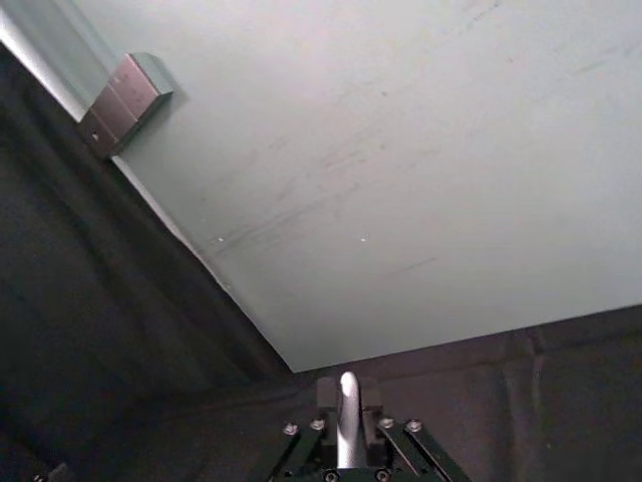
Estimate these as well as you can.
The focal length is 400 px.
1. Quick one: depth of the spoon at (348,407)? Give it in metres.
0.147m
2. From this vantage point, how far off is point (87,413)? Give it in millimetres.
846mm
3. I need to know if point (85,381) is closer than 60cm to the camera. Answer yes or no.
no
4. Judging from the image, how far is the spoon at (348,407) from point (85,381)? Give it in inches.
35.9in
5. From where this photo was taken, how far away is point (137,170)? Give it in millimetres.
922mm
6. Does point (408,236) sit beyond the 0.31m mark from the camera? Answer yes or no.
yes
